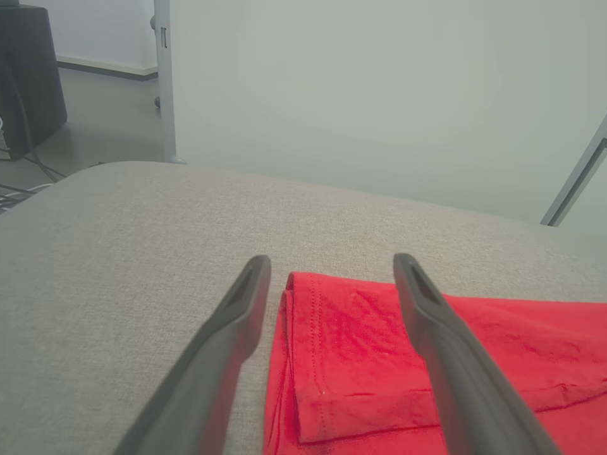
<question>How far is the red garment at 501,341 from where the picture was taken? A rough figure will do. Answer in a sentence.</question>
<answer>The red garment at 501,341 lies at roughly 0.21 m from the camera.</answer>
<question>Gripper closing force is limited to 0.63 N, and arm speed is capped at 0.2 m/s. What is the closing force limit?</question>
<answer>The closing force limit is 0.63 N.</answer>
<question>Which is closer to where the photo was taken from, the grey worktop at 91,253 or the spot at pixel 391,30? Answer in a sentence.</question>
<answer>Between the grey worktop at 91,253 and the spot at pixel 391,30, the one more in the foreground is the grey worktop at 91,253.</answer>
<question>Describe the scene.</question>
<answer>A folded red cloth lies on a grey, speckled surface, with two blurry gripper fingers in front of it. Behind the surface is a plain pale panel. A dark object and some cables are visible at the left edge.</answer>
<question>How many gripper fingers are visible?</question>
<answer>Two</answer>
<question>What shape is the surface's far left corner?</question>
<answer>Rounded</answer>
